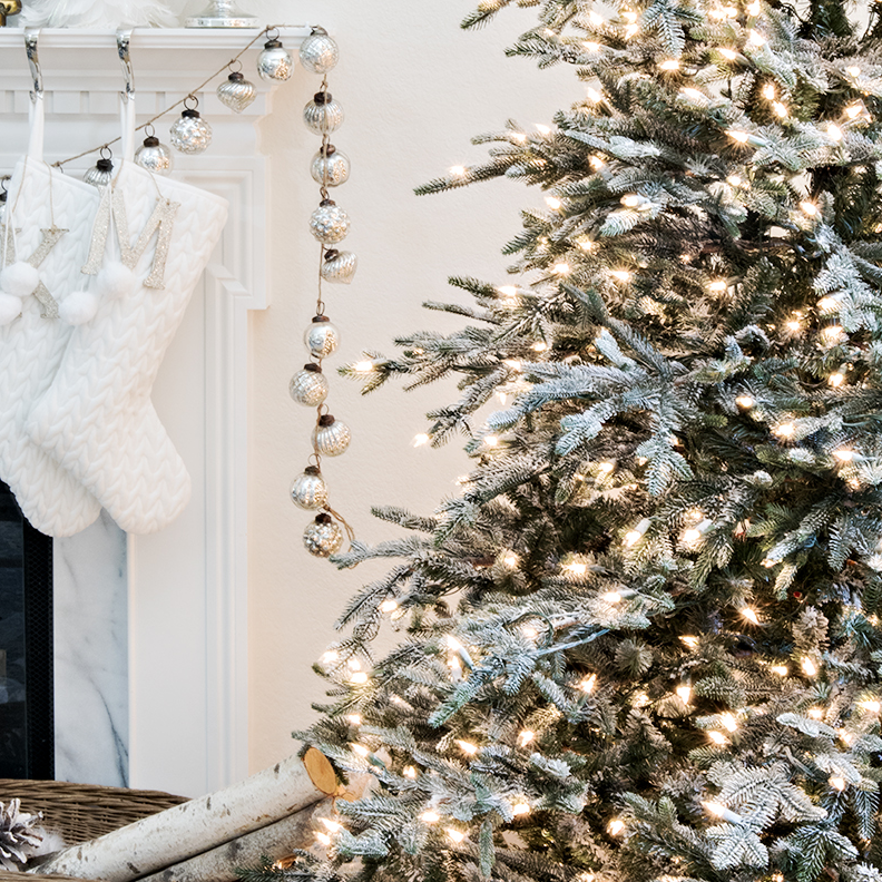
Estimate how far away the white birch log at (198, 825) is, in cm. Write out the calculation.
Edge pixels: (44, 874), (306, 766)
Real size ≈ 35.9 cm
Size in the image = √((306 - 44)² + (874 - 766)²) = 283 px
Focal length ≈ 1450 px
Distance from the camera = focal length × real size / size in the image = 1450 × 35.9 / 283 = 183.9 cm
